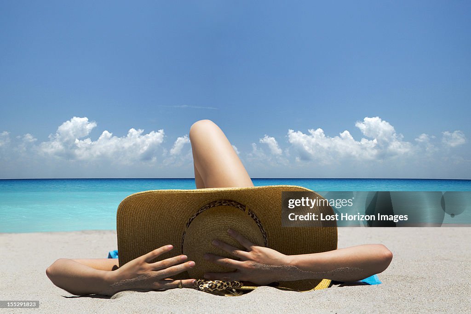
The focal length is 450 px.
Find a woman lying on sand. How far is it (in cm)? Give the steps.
Location: (246, 261)
Opposite edges: (45, 271), (382, 244)
Size in the image = √((382 − 45)² + (271 − 244)²) = 338 px
Real size ≈ 71.7 cm
Depth = focal length × real size ÷ size in the image = 450 × 71.7 ÷ 338 = 95.5 cm
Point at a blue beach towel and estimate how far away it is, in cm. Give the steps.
Location: (362, 281)
Opposite edges: (108, 253), (379, 281)
Size in the image = √((379 − 108)² + (281 − 253)²) = 272 px
Real size ≈ 72.5 cm
Depth = focal length × real size ÷ size in the image = 450 × 72.5 ÷ 272 = 119.9 cm
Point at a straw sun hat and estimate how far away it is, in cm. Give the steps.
Location: (215, 223)
Opposite edges: (117, 221), (335, 232)
Size in the image = √((335 − 117)² + (232 − 221)²) = 218 px
Real size ≈ 46.6 cm
Depth = focal length × real size ÷ size in the image = 450 × 46.6 ÷ 218 = 96.2 cm
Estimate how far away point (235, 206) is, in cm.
94.7
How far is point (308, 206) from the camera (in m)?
0.974
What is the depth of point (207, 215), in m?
0.935
